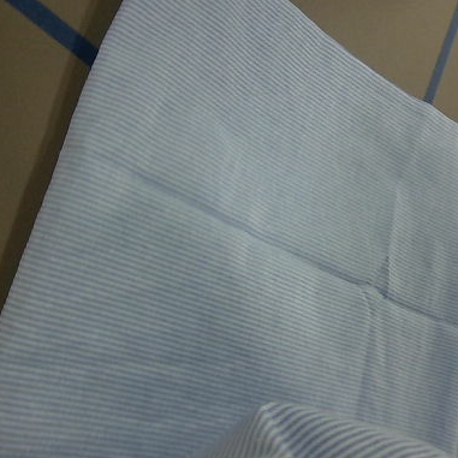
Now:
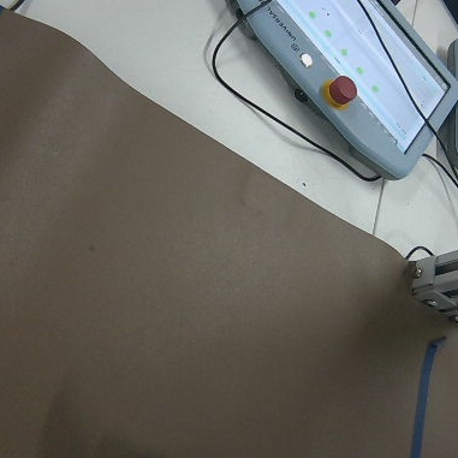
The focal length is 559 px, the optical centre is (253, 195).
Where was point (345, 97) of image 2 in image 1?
out of view
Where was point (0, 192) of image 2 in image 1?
out of view
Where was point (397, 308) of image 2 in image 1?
out of view
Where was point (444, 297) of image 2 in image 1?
out of view
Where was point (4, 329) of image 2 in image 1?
out of view
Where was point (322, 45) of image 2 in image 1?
out of view
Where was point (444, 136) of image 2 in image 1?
out of view
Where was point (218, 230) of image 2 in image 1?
out of view
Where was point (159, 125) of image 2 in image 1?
out of view
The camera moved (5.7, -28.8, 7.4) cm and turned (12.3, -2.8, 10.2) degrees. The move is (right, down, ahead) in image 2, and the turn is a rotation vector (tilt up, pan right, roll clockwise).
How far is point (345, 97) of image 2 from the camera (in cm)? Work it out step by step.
In image 1: out of view, so can't triangulate
Estimated depth ≈ 58.9 cm
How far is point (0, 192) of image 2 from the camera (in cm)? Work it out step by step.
In image 1: out of view, so can't triangulate
Estimated depth ≈ 31.3 cm
